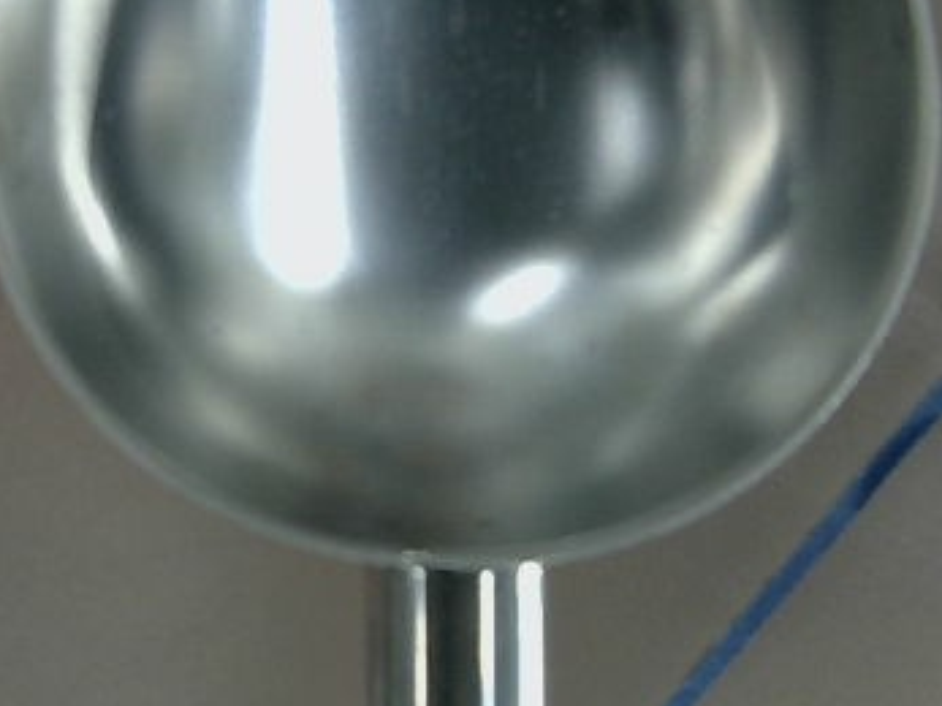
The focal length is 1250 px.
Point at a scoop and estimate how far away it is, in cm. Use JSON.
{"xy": [454, 104], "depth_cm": 14.3}
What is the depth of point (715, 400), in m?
0.131
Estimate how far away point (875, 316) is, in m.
0.143
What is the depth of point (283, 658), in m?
0.423
